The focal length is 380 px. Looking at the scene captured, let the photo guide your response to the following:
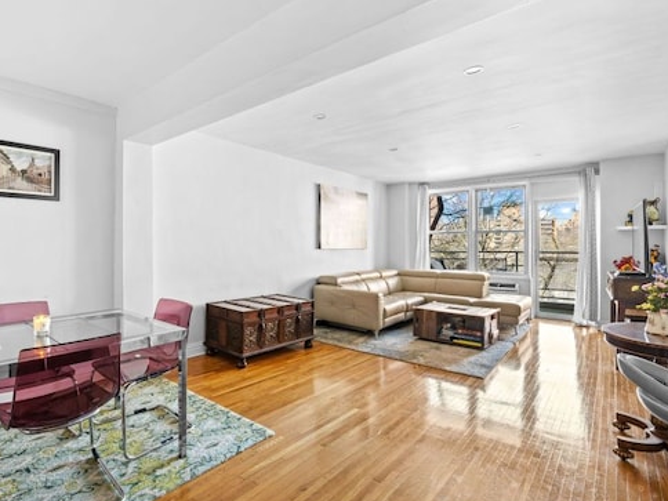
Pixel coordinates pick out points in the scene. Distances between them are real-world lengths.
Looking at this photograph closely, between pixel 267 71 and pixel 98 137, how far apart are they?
2.22 metres

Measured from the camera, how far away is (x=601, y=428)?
297 centimetres

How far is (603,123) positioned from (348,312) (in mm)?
3680

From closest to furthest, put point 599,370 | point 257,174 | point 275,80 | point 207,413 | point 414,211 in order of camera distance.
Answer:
point 275,80
point 207,413
point 599,370
point 257,174
point 414,211

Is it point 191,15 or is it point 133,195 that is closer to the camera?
point 191,15

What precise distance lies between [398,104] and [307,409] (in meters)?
2.70

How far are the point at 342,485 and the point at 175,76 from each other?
2941mm

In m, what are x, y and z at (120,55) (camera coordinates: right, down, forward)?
(-1.48, -1.35, 2.46)

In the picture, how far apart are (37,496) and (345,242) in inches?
212

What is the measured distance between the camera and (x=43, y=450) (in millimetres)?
2294

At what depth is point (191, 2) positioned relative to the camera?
191cm

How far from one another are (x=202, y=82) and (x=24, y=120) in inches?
65.9

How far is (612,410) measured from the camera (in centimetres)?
328

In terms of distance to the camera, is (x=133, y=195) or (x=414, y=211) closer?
(x=133, y=195)

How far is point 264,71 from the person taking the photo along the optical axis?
214 centimetres

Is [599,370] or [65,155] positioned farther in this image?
[599,370]

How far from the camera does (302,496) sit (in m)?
2.05

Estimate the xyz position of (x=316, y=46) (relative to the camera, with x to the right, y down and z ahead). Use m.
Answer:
(-0.09, -1.03, 1.89)

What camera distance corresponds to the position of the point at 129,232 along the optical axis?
3.49m

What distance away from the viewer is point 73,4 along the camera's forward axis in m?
1.89

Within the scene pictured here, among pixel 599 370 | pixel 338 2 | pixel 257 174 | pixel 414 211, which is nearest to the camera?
pixel 338 2

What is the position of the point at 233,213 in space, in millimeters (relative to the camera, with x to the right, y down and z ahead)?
(-1273, -477, 4711)

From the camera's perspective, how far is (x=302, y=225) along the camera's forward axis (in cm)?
587
